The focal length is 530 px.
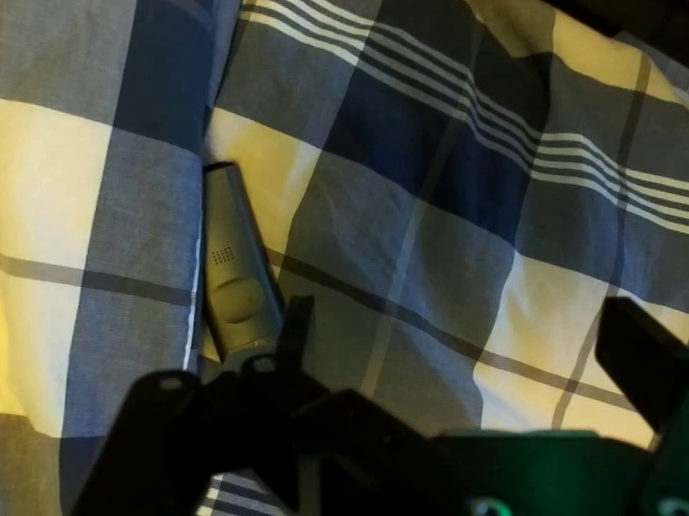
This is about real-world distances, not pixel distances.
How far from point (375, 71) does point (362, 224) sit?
104 millimetres

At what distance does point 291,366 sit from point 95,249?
0.200m

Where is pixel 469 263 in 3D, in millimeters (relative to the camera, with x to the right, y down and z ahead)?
(83, 4, 351)

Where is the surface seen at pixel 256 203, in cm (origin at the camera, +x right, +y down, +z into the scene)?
(-5.7, -3.6, 34.2)

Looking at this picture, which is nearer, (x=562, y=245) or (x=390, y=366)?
(x=390, y=366)

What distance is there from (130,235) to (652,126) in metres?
0.379

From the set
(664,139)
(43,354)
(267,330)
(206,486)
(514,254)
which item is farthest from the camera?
(664,139)

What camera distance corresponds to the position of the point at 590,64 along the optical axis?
0.400 meters

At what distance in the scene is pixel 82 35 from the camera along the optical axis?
0.880ft

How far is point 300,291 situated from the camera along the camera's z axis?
34.5 cm

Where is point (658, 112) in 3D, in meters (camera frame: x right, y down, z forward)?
(0.242, -0.112, 0.403)

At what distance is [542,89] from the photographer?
396 mm

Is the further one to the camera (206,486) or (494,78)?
(494,78)

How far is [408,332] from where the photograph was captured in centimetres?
33.3

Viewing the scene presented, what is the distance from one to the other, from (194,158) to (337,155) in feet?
0.297

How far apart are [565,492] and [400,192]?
279mm

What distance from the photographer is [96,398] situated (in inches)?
10.87

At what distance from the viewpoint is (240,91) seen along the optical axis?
330 millimetres

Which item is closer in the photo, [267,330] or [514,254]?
[267,330]

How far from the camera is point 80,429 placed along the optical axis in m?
0.269

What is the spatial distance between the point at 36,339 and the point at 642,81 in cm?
44.7

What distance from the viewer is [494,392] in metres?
0.358

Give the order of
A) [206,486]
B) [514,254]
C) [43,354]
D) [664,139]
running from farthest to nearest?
[664,139], [514,254], [43,354], [206,486]
